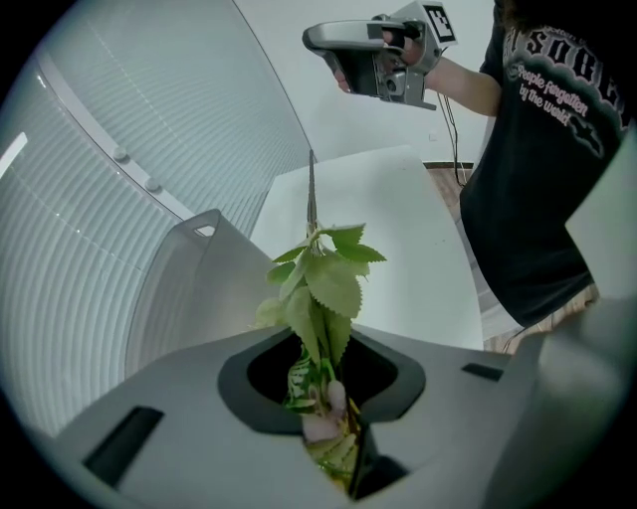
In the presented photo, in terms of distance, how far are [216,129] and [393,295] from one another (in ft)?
2.362

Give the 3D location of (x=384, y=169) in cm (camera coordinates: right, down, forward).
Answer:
(22.8, -28.9, 45.8)

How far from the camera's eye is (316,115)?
89.1 centimetres

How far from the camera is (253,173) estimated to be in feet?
1.846

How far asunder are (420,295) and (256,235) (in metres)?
0.518

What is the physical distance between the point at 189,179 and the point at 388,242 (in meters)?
0.555

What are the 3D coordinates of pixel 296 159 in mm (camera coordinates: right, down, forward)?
(-153, -631, 916)

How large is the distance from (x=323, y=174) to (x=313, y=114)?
0.793m

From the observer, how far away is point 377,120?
2.940 feet

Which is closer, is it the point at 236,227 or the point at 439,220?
the point at 439,220

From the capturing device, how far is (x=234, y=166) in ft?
1.532

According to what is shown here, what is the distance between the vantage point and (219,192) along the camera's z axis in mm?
419

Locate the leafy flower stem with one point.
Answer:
[323, 289]

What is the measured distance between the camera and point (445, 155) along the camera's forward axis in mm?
1078

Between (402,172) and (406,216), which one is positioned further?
(402,172)

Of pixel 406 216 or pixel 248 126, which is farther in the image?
pixel 248 126

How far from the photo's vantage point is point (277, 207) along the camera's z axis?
550 millimetres

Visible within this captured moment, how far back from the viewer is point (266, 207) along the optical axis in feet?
1.890
